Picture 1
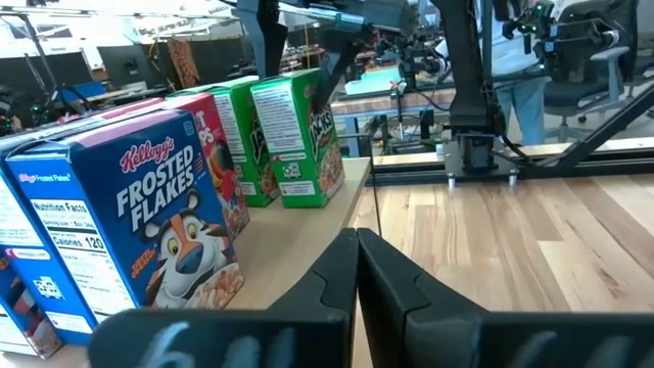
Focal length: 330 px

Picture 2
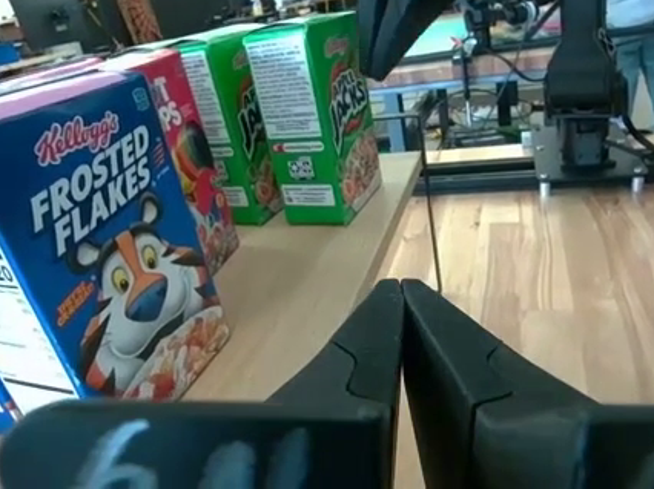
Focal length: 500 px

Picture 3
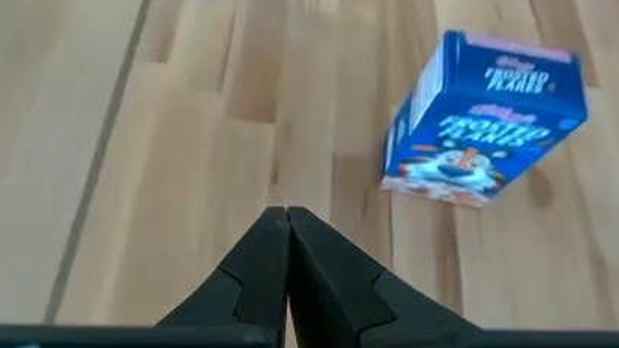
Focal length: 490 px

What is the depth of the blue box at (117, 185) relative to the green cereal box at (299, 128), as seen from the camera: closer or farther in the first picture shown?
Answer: closer
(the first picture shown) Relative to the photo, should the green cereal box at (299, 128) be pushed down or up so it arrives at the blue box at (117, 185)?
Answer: down
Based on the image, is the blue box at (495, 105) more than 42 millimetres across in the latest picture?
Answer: yes
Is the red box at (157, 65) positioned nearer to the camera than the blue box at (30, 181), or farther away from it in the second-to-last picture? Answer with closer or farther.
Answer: farther
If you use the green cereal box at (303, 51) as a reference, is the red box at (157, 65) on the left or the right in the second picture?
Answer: left
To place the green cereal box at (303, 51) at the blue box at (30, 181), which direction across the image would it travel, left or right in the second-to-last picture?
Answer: left
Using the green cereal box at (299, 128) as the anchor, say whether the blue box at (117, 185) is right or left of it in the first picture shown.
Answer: left
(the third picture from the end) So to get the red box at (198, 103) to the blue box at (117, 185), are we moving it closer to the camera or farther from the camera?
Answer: closer
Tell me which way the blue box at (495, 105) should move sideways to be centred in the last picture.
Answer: left
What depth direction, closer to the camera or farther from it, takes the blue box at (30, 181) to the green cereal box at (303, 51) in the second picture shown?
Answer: farther
